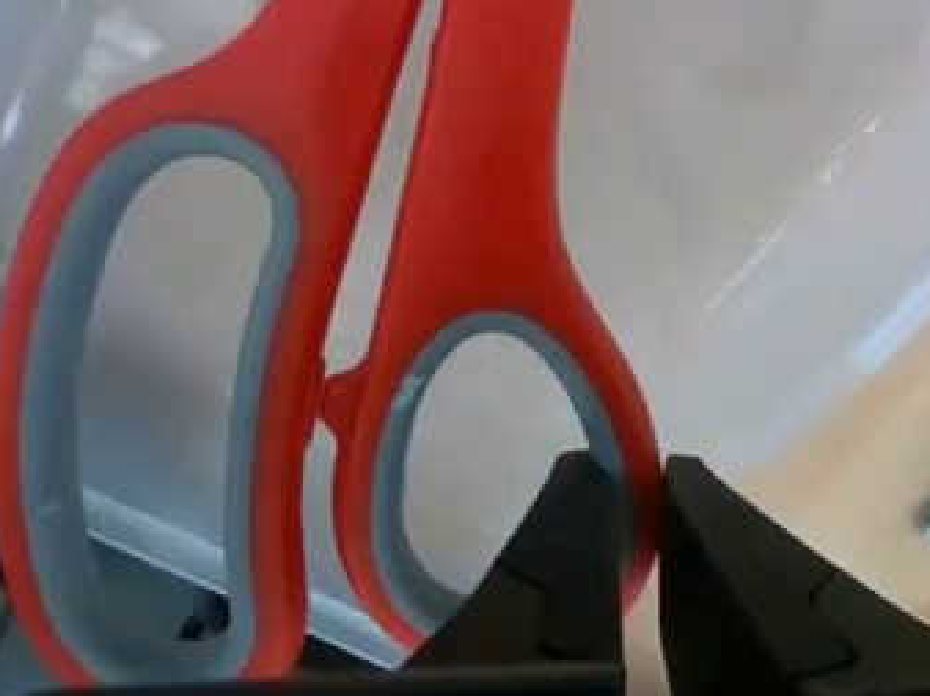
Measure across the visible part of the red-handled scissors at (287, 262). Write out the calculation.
Actual span ≈ 6.0 cm
Edge pixels: (7, 297), (559, 230)
Span in pixels = √((559 - 7)² + (297 - 230)²) = 556 px
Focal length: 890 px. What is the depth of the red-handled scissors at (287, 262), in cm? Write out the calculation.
Distance from the camera = focal length × actual span / span in pixels = 890 × 6.0 / 556 = 9.6 cm
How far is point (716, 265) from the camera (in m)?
0.167
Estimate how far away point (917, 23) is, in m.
0.145
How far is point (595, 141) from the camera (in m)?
0.155
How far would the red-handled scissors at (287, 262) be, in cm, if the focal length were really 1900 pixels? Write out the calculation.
Distance from the camera = focal length × actual span / span in pixels = 1900 × 6.0 / 556 = 20.5 cm
